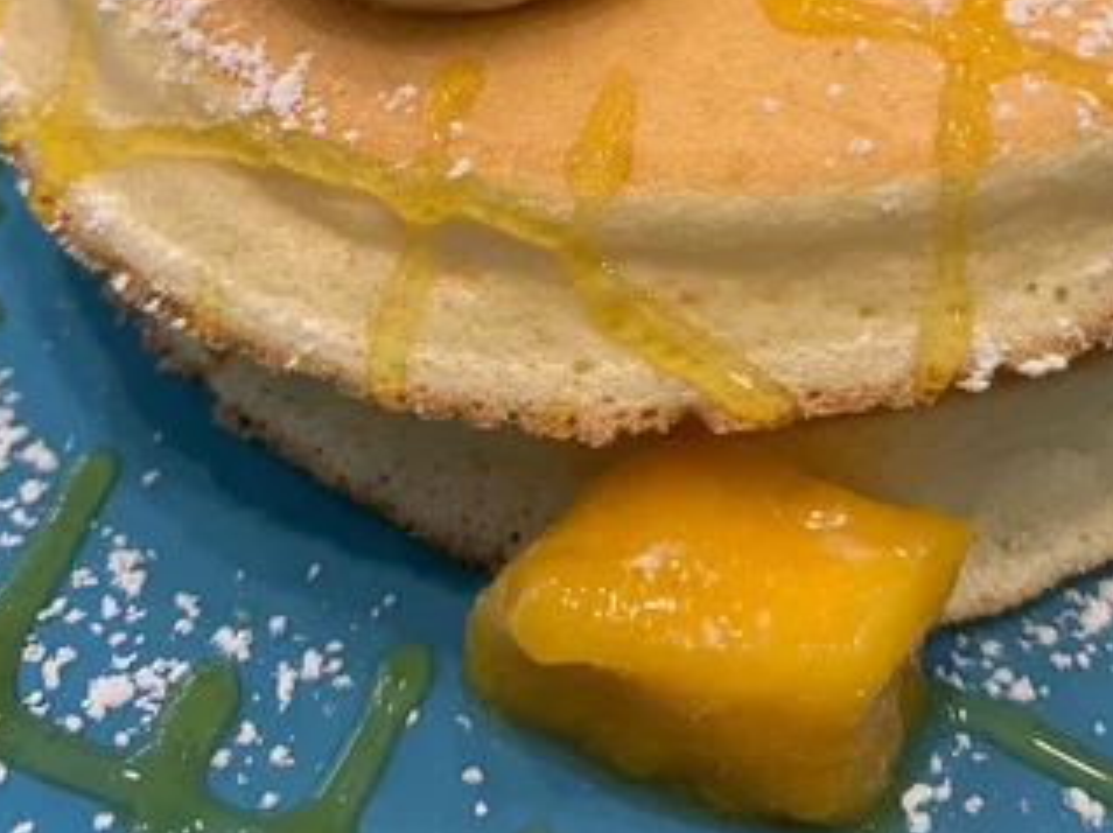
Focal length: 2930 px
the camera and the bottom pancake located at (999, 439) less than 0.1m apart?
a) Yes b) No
b
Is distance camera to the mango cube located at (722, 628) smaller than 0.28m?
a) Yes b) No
a
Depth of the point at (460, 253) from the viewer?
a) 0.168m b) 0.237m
b
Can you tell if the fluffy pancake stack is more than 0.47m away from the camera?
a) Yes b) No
b
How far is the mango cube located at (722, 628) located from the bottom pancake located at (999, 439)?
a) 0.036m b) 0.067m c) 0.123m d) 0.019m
a
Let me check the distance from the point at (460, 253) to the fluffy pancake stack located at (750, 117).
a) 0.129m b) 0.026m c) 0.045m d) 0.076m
b
